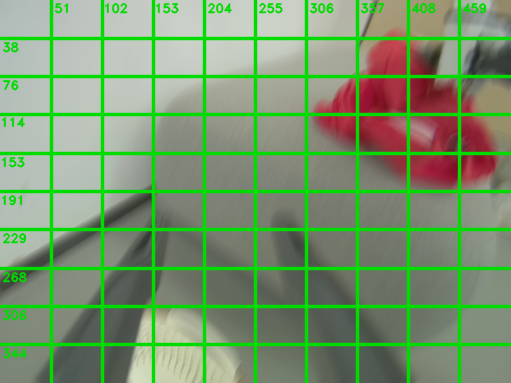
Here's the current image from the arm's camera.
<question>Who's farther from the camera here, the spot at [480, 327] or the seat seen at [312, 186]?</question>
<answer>the spot at [480, 327]</answer>
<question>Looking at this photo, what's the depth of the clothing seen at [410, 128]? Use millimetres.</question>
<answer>299mm</answer>
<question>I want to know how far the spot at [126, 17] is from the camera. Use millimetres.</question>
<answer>391mm</answer>
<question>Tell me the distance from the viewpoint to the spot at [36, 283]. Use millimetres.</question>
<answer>463mm</answer>
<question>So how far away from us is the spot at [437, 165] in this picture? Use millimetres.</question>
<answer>315mm</answer>
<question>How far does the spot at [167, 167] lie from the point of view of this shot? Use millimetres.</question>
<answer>471mm</answer>
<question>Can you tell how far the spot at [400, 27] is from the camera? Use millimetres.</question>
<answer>1271mm</answer>
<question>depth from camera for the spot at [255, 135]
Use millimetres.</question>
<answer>383mm</answer>
